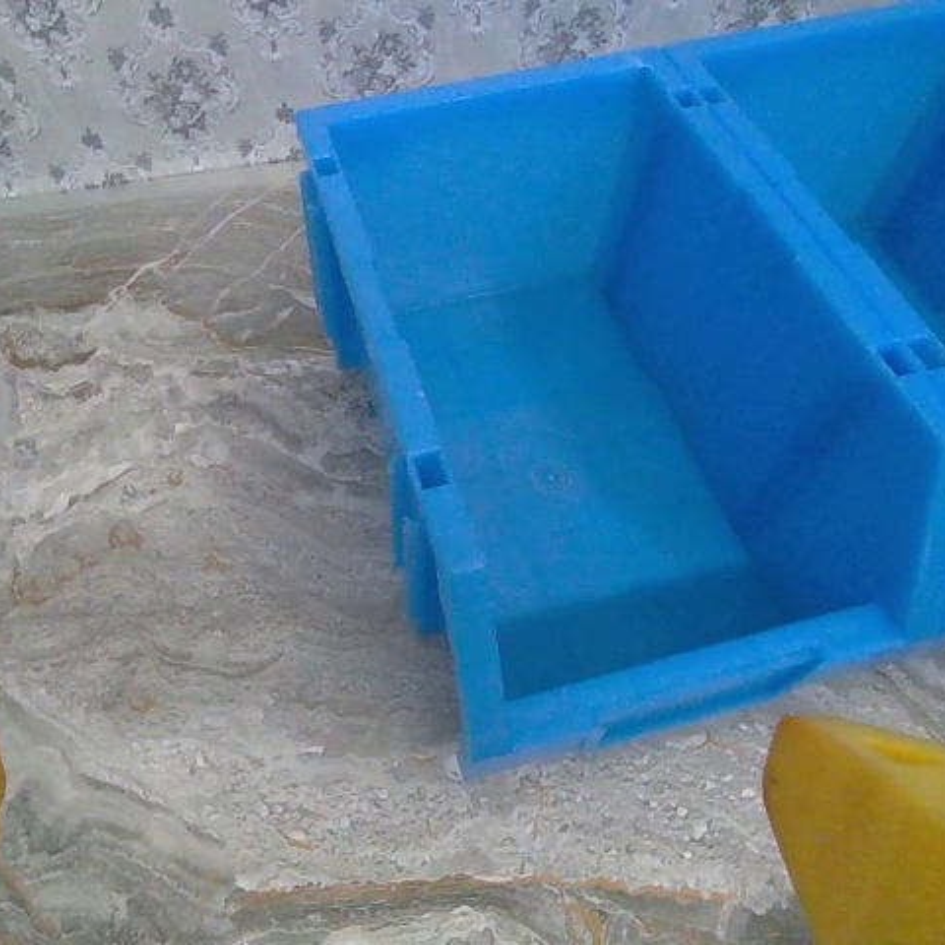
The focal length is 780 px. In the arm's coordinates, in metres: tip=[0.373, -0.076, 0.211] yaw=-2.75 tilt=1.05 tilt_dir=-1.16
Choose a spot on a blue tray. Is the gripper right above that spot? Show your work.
Blue tray: pixel (654, 296)
Spot straight below the gripper: (396, 911)
Gap right in the image: about 0.120 m
Gap up in the image: about 0.236 m
Image right, in the arm's axes = (cos(yaw), sin(yaw)) = (cos(-2.75), sin(-2.75)) = (-0.924, -0.382)
Image up, in the arm's axes = (-sin(yaw), cos(yaw)) = (0.382, -0.924)
Move = gap right * image right + gap up * image up = 0.120 * (-0.924, -0.382) + 0.236 * (0.382, -0.924) = (-0.021, -0.264) m
New position = tip + move = (0.373, -0.076) + (-0.021, -0.264) = (0.352, -0.340) m
Length of the move = sqrt((-0.021)^2 + (-0.264)^2) = 0.265 m
Lined up (within 0.02 m)? 0.265 >= 0.02, so no
